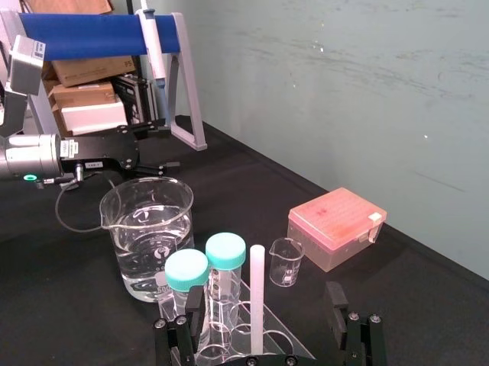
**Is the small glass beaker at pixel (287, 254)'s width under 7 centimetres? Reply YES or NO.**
YES

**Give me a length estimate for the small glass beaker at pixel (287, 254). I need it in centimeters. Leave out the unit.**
5.9

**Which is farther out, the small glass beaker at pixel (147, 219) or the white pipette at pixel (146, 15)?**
white pipette

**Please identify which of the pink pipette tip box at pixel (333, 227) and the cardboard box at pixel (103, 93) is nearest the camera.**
pink pipette tip box

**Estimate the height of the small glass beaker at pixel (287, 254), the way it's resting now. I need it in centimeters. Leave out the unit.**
4.9

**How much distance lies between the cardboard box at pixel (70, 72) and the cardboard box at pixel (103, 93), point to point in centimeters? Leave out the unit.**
22.1

